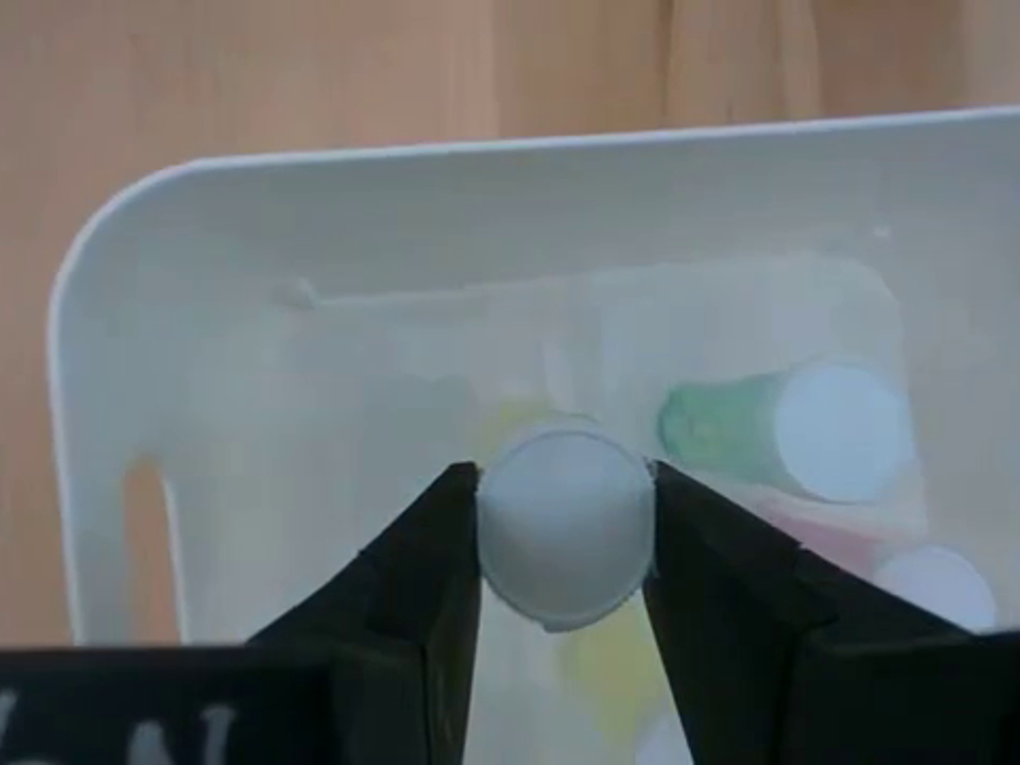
The white cap at (842, 413) less wide than 5 centimetres? Answer yes or no.
Answer: Yes.
the depth at the white cap at (842, 413)? Don't use digits.
Answer: Twelve centimetres.
